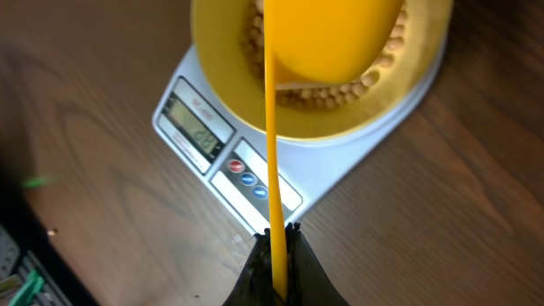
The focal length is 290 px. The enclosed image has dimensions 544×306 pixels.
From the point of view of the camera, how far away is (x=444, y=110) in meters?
0.19

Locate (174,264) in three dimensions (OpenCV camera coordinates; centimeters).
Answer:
(-10.0, 11.5, 29.7)

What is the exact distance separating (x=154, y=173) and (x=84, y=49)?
0.492 ft

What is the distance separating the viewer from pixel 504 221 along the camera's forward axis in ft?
0.61

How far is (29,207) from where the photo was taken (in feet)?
1.24

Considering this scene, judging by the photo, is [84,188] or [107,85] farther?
[84,188]

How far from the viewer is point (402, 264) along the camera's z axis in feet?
0.70

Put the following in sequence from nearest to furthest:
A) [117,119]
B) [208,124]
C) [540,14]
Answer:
[540,14]
[208,124]
[117,119]

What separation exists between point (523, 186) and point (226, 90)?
19.1 centimetres

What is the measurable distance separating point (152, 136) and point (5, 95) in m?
0.24

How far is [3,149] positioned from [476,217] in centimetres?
52.8

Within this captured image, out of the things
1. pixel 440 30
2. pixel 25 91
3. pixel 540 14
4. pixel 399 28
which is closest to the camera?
pixel 440 30

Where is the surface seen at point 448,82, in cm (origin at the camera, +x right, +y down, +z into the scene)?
(11.4, -4.6, 18.4)

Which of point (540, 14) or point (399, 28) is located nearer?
point (399, 28)

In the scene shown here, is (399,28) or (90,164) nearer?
(399,28)

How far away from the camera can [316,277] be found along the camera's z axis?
6.5 cm

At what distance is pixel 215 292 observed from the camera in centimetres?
28.2

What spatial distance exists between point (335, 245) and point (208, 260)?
126 mm

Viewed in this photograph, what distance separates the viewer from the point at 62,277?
359 millimetres

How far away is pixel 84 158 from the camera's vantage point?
1.057 feet

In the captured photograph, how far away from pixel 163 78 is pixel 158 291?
0.737 ft

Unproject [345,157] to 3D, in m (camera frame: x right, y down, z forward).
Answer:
(0.049, 0.003, 0.193)

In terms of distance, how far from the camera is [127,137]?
294mm
